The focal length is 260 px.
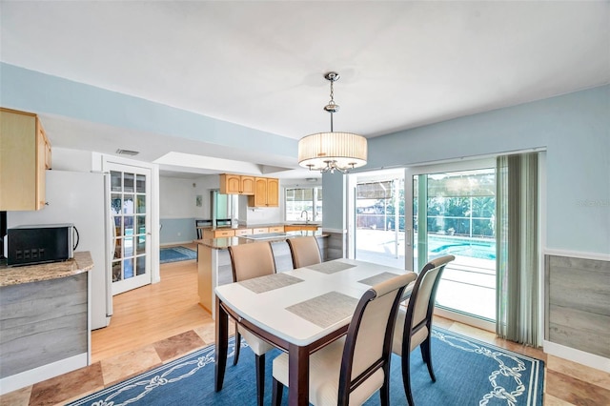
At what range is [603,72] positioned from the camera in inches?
76.1

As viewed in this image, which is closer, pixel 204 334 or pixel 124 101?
pixel 124 101

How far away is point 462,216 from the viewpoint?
3049 millimetres

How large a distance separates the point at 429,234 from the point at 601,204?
1507 mm

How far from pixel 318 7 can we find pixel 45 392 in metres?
3.12

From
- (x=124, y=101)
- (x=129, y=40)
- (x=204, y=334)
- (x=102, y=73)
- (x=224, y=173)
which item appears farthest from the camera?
(x=224, y=173)

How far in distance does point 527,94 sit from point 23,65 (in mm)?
3949

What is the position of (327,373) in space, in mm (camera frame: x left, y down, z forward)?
(-118, 899, 1372)

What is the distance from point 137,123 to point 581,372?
4304 millimetres

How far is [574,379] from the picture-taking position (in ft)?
6.66

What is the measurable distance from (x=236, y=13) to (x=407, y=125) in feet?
7.95

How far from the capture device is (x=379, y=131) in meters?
3.38

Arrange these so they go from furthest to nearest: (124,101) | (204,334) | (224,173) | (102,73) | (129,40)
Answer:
(224,173), (204,334), (124,101), (102,73), (129,40)

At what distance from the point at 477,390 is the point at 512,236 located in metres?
1.51

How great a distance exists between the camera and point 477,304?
2982 millimetres

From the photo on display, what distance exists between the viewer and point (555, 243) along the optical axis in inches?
92.4

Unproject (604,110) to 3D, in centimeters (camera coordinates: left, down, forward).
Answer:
(-245, -76, 212)

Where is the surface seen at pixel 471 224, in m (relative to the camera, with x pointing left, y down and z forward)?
(-1.92, 0.25, 3.00)

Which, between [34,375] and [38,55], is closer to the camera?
[38,55]

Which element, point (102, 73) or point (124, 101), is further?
point (124, 101)

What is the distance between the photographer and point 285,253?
3.81 m

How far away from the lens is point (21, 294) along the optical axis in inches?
77.0

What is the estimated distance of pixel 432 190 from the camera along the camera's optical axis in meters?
3.28
